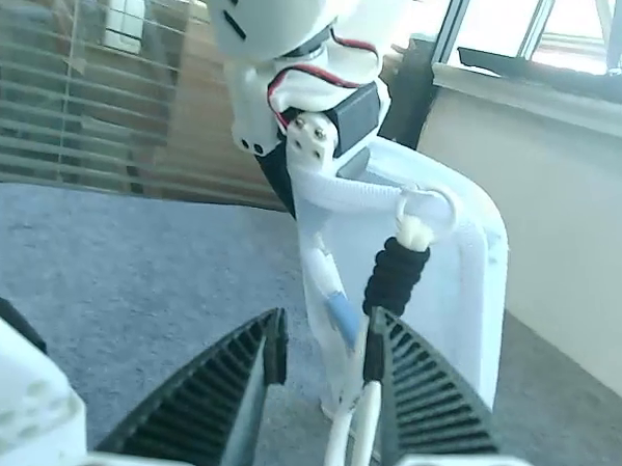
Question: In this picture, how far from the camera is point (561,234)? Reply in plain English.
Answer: The camera is 54.7 centimeters from point (561,234).

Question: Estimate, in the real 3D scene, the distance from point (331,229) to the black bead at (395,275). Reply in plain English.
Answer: roughly 6.8 centimeters

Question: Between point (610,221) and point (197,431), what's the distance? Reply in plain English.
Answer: About 53.8 centimeters.

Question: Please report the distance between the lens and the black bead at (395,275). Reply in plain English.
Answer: About 17.1 centimeters from the camera.

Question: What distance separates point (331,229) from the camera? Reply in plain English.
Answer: 23.3 centimeters, roughly.

